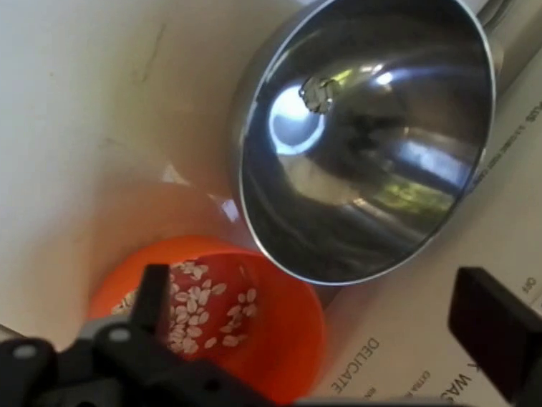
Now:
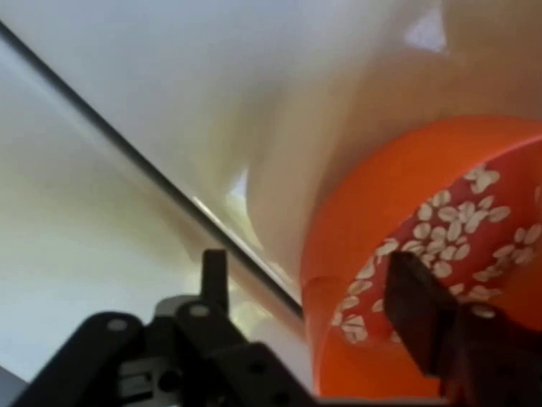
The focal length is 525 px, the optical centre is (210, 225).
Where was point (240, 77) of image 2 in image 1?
[9, 245]
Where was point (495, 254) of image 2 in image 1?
[228, 313]
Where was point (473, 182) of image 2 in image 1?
[191, 274]
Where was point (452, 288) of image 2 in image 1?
[207, 342]
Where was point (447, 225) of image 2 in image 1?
[185, 303]
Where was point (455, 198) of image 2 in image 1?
[183, 286]
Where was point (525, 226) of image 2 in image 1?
[244, 291]
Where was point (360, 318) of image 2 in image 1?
hidden
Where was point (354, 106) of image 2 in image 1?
[94, 245]
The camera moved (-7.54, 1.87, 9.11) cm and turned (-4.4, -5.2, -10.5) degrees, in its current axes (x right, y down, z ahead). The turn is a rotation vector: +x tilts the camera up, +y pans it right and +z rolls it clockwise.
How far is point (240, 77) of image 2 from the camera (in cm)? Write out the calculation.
Same point in image 1: (9, 245)
Lens distortion: small
With the camera's turn undone = (9, 245) rotated by (4.4, 5.2, 10.5) degrees = (65, 173)
Shift in x = 65 - 240 = -175 px
Pixels from centre = 65 - 210 = -145 px
Depth = (focal length * move right - pixels from centre * move ahead) / shift = (525 * (-7.54) - (-145) * 9.11) / (-175) = (-3958.5 - (-1320.95)) / (-175) = -2637.55 / (-175) = 15.1 cm
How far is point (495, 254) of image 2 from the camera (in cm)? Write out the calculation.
Same point in image 1: (228, 313)
Lens distortion: small
With the camera's turn undone = (228, 313) rotated by (4.4, 5.2, 10.5) degrees = (263, 279)
Shift in x = 263 - 495 = -232 px
Pixels from centre = 263 - 210 = 53 px
Depth = (focal length * move right - pixels from centre * move ahead) / shift = (525 * (-7.54) - 53 * 9.11) / (-232) = (-3958.5 - 482.83) / (-232) = -4441.33 / (-232) = 19.1 cm
